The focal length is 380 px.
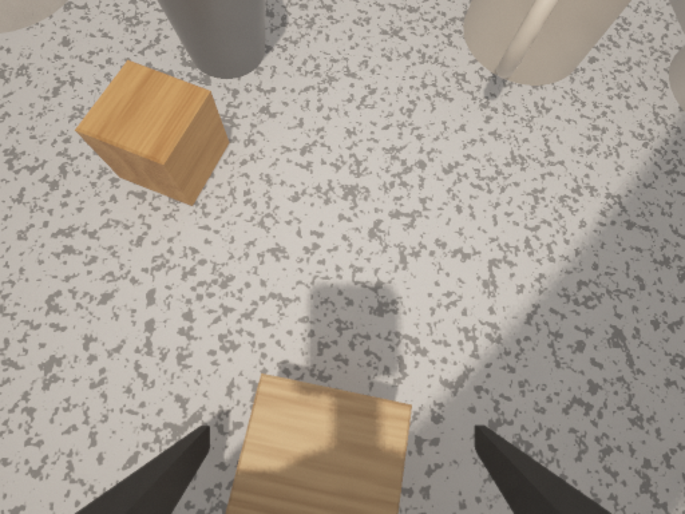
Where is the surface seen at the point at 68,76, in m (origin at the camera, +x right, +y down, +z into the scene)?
(-0.168, -0.111, 0.236)

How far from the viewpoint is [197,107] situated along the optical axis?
18.3 centimetres

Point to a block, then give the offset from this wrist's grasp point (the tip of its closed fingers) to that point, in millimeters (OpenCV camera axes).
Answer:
[157, 131], offset (-85, -128, 25)

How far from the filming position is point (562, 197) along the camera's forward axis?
23.2cm

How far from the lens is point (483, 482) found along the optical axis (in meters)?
0.180

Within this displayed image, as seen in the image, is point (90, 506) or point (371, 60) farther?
point (371, 60)

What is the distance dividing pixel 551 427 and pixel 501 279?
0.077 m

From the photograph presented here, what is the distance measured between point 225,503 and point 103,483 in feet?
0.179

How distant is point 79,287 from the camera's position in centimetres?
19.7

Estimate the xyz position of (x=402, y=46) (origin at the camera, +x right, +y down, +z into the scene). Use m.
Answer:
(0.040, -0.143, 0.261)

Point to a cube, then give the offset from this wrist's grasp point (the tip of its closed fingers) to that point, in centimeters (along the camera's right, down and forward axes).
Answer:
[320,451], offset (-0.7, -0.5, -2.2)

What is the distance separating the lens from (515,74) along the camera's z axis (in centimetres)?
25.1

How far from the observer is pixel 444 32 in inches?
10.53

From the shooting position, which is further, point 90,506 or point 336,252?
point 336,252

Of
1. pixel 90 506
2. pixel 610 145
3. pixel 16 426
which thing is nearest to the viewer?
pixel 90 506

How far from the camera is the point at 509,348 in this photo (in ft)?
0.660

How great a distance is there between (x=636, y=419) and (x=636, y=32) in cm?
26.8

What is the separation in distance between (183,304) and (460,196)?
0.166m

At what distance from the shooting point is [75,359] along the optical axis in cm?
18.6
